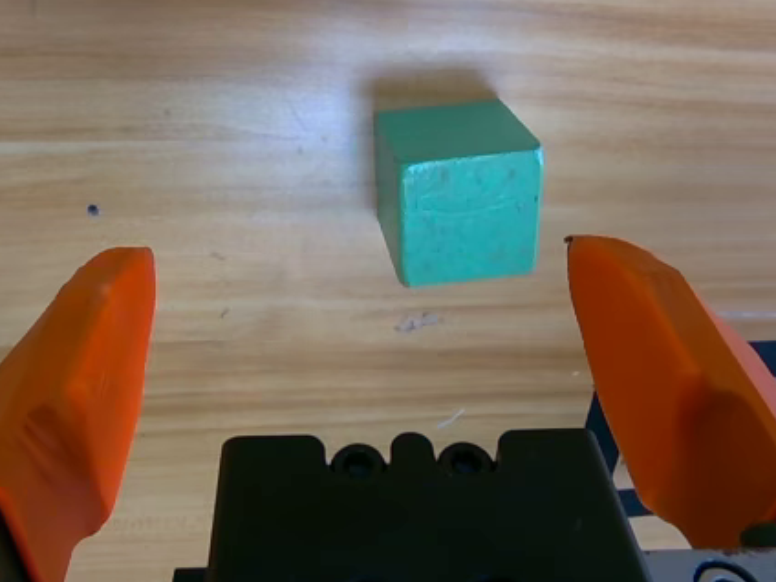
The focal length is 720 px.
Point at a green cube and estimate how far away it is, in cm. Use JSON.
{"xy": [456, 191], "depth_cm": 19.6}
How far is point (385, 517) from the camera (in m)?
0.072
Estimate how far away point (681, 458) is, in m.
0.100
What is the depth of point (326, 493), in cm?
7.5
